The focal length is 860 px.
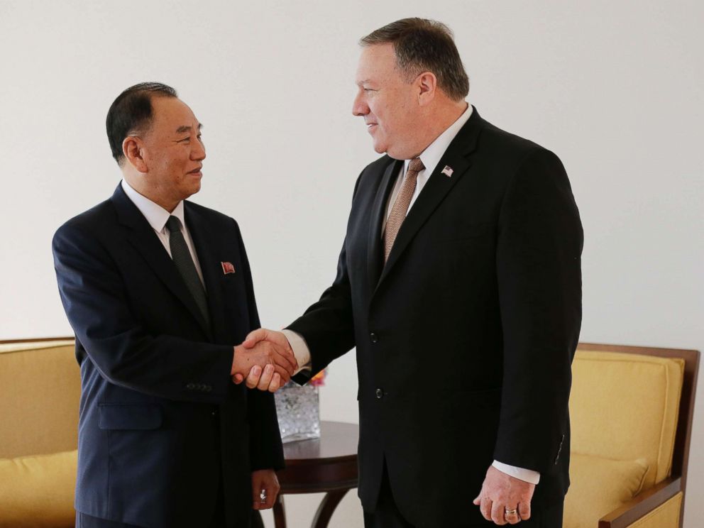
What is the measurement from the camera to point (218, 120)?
13.5 feet

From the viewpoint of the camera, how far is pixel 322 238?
12.9ft

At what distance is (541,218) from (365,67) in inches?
23.9

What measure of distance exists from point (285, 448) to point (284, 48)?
191 cm

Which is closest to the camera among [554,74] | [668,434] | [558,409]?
[558,409]

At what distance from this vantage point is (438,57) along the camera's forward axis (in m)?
2.01

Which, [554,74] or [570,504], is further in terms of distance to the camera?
[554,74]

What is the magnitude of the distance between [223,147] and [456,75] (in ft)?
7.50

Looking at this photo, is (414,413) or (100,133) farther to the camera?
(100,133)

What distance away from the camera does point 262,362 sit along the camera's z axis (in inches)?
83.7

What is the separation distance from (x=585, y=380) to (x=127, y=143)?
1677 mm

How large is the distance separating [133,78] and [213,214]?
88.6 inches

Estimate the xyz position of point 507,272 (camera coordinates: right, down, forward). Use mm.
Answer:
(315, 18, 1753)

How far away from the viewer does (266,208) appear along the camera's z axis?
405 cm

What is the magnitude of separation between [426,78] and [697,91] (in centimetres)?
137

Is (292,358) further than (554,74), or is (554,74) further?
(554,74)

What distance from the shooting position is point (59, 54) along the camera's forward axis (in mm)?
4410

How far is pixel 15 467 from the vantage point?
2.96 metres

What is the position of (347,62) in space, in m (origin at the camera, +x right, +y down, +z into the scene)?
(-0.02, -0.89, 3.82)

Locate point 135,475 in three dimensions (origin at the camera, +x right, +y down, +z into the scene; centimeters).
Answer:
(-49, 48, 196)

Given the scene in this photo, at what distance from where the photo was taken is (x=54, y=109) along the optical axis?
4438 mm

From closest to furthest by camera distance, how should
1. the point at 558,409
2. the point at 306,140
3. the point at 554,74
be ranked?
the point at 558,409, the point at 554,74, the point at 306,140

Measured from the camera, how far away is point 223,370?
202 cm
